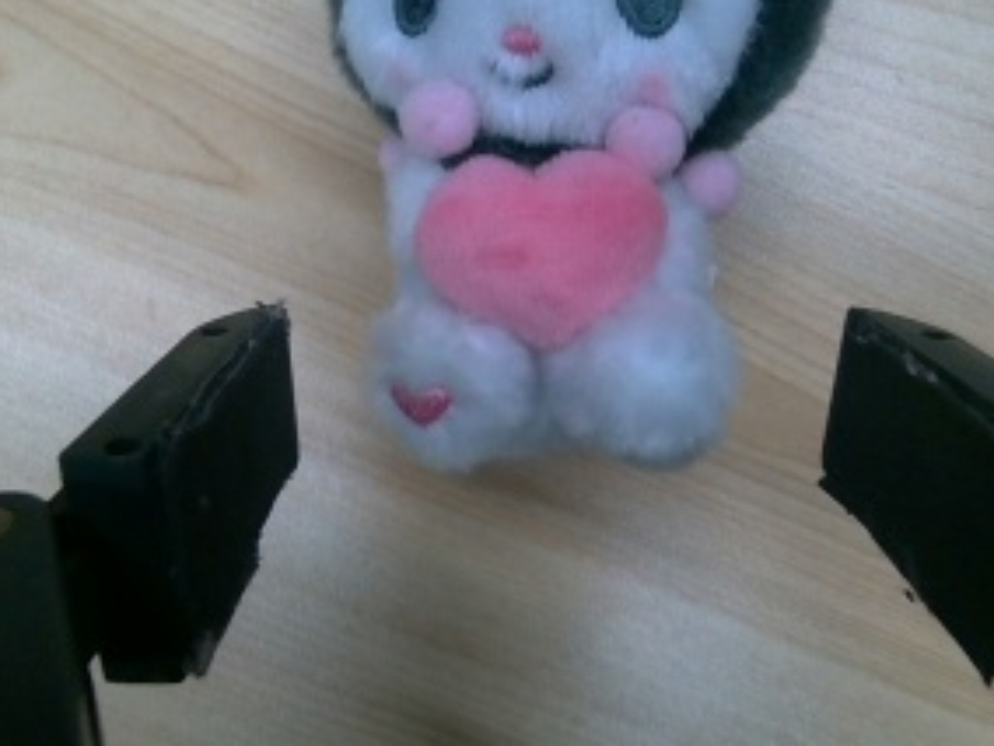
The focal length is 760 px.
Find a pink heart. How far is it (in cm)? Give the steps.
Position in the image: (540, 243)
Edges: (465, 310), (616, 159)
Span in pixels = √((616 − 465)² + (310 − 159)²) = 214 px
Physical span ≈ 2.6 cm
Distance from the camera = focal length × physical span / span in pixels = 760 × 2.6 / 214 = 9.2 cm
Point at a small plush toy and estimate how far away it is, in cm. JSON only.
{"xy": [575, 40], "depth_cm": 9.3}
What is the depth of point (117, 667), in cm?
7.2
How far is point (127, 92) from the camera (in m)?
0.139
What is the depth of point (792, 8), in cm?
9.4
